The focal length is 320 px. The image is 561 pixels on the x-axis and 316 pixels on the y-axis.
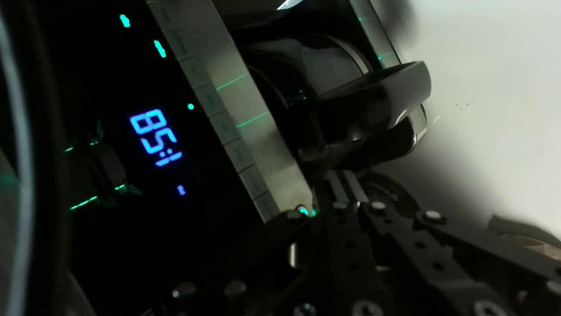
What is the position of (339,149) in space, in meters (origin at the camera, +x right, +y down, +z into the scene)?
(0.054, -0.009, 0.306)

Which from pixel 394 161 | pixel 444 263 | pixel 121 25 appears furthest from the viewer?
pixel 394 161

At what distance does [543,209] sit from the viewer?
0.333m

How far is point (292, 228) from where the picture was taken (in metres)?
0.113

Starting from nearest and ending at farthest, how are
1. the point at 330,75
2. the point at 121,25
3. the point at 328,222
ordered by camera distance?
the point at 328,222, the point at 121,25, the point at 330,75

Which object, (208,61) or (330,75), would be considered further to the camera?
(330,75)

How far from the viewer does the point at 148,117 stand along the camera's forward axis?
152 millimetres

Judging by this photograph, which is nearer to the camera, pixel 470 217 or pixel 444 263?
pixel 444 263

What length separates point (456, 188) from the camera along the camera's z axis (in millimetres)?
375

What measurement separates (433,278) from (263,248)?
4.9cm

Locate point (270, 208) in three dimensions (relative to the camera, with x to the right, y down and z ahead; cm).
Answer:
(-0.6, 2.6, 17.4)

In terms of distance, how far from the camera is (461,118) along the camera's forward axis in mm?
345

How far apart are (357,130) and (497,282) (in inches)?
4.76

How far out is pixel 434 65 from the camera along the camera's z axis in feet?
1.117

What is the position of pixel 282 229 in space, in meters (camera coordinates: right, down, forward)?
(0.000, 0.025, 0.112)

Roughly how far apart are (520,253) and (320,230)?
65mm

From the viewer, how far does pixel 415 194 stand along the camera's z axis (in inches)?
15.87

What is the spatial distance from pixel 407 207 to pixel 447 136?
102 millimetres

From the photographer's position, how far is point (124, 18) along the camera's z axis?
0.157m

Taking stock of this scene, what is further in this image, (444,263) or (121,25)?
(121,25)

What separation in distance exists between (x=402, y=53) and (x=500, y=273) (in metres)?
0.301

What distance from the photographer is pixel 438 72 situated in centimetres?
34.1

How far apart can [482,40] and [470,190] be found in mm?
162
